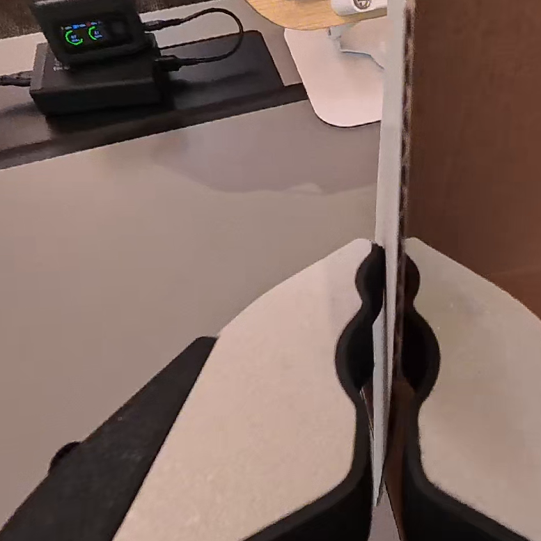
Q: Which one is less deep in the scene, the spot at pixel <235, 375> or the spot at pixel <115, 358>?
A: The spot at pixel <235, 375>
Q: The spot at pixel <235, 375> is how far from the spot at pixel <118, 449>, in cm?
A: 1.9cm
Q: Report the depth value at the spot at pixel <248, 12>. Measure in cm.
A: 61.0cm
